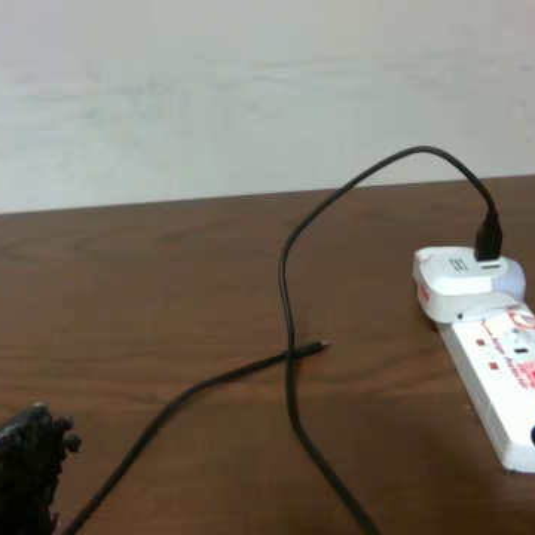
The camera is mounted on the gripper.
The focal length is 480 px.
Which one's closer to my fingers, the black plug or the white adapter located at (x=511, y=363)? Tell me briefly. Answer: Should be the white adapter.
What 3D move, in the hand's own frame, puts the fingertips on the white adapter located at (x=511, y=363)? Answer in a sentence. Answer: You'd move 5.5 inches to the right, 4.1 inches down and 6.8 inches forward.
